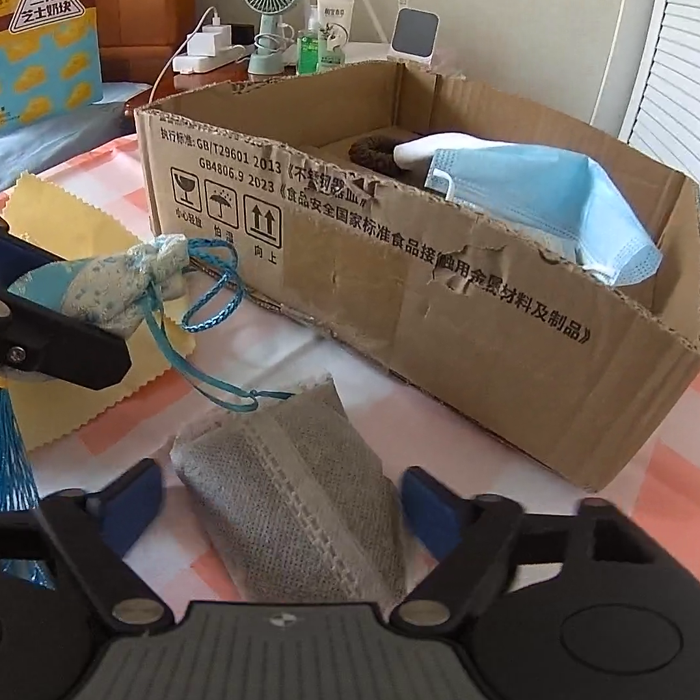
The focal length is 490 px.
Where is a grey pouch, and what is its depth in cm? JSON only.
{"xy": [300, 510], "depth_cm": 12.9}
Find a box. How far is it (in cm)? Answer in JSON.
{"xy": [568, 366], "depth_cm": 13.0}
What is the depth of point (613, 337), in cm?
11.4
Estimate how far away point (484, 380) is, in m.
0.158
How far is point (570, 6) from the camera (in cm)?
59.4
